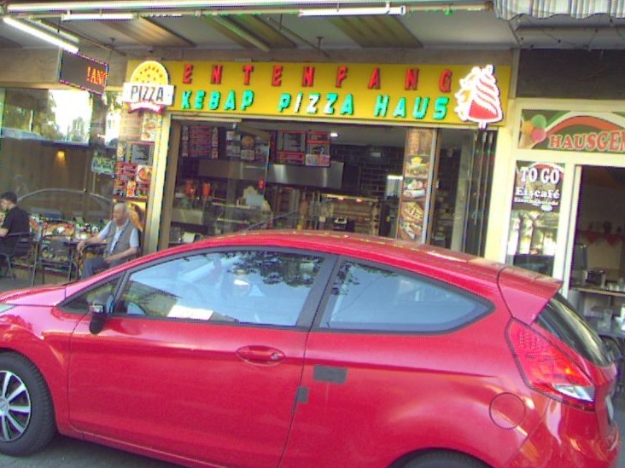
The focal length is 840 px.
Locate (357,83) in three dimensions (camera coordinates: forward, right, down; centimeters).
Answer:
(1012, 50, -172)

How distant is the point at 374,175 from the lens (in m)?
16.2

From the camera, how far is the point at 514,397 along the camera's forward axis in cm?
386

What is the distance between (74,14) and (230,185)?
27.4ft

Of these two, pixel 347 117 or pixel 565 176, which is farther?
pixel 347 117

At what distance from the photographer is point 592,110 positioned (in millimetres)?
9274

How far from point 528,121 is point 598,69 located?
828 mm

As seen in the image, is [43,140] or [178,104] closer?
[178,104]

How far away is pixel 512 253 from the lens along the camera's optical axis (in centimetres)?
950

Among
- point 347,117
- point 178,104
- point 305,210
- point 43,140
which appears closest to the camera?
point 347,117

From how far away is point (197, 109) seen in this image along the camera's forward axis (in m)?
10.8

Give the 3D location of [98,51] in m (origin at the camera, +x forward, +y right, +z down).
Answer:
(11.56, -3.02, -2.49)

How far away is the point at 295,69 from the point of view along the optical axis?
10.4m

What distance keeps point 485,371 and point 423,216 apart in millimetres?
6113

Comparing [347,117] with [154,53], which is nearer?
[347,117]

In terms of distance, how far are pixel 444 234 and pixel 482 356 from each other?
11885 millimetres

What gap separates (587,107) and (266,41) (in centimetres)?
361

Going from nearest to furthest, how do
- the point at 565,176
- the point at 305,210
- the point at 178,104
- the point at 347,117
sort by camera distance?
the point at 565,176 → the point at 347,117 → the point at 178,104 → the point at 305,210

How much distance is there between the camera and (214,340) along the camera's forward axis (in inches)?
168

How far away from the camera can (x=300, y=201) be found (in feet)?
53.1

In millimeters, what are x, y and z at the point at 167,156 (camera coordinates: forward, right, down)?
(11095, -1949, -997)

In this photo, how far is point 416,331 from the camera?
4.08 metres

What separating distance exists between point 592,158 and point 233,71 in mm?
4323
